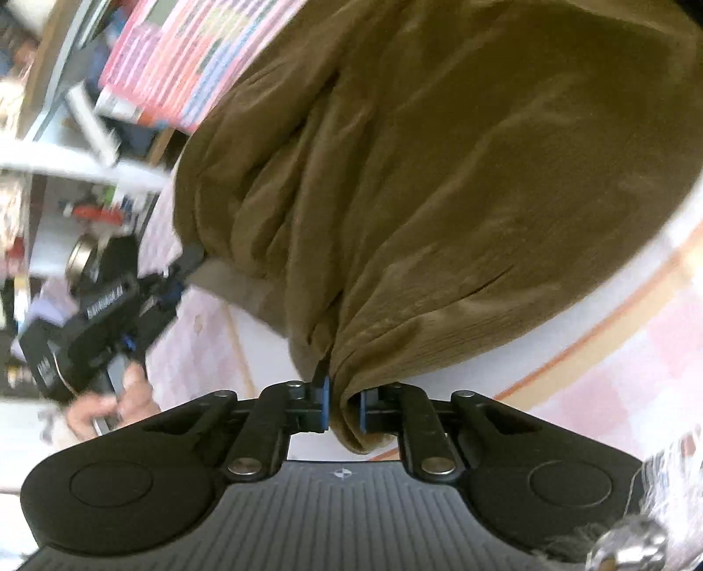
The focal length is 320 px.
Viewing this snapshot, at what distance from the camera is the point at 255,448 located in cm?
6.2

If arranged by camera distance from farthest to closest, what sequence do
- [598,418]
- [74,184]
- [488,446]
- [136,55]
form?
[74,184], [136,55], [598,418], [488,446]

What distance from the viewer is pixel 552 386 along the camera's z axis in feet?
0.456

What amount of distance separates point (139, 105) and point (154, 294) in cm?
37.8

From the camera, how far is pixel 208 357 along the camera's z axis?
0.362 metres

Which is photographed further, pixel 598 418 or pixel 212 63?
pixel 212 63

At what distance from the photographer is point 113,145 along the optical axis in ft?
1.385

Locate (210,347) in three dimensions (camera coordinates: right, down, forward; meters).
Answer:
(-0.151, 0.064, 0.361)

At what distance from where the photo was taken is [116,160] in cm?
43.4

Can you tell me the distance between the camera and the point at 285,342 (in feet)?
0.886

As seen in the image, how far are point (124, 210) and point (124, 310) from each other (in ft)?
1.792

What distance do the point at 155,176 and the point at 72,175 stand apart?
0.170 m

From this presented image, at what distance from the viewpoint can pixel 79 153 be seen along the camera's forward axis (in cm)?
40.5

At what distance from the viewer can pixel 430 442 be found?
0.208ft

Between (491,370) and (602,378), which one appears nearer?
(602,378)

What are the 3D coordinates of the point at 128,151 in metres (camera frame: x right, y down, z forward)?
(-0.408, -0.273, 0.496)

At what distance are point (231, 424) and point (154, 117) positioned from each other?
1.712 feet

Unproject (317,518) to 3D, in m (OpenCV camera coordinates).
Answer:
(-0.003, 0.036, 0.043)

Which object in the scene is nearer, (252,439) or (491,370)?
(252,439)

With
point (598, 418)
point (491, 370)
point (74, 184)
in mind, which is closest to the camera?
point (598, 418)

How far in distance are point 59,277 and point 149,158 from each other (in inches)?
15.75

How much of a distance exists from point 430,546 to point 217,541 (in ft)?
0.103

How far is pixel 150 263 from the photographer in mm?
559
